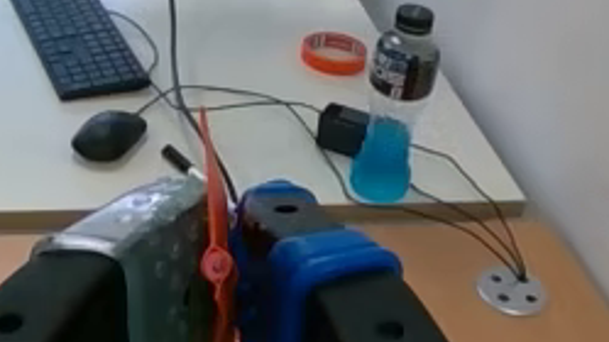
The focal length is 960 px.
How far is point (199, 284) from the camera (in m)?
0.124
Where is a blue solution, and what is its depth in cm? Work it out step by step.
Pixel: (380, 177)
Opposite edges: (380, 118), (380, 201)
Size in the image = 201 - 118 = 83 px
Physical size: about 9.3 cm
Distance from the camera = focal length * physical size / size in the image = 960 * 9.3 / 83 = 107.6 cm
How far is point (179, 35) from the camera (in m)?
1.318
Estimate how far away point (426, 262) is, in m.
1.008
